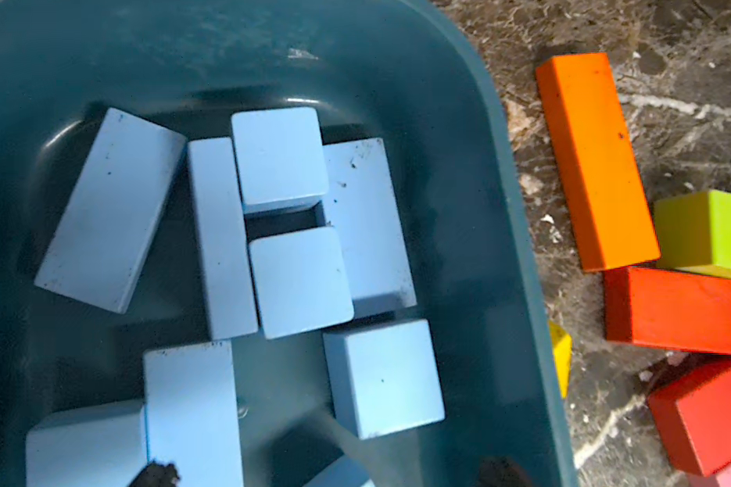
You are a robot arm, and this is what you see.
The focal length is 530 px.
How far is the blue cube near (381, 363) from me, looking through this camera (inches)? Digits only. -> 6.7
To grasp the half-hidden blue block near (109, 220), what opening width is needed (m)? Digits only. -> 0.029
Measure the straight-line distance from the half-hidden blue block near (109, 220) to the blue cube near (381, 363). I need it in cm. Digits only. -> 9.9
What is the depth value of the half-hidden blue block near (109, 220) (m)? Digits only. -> 0.174
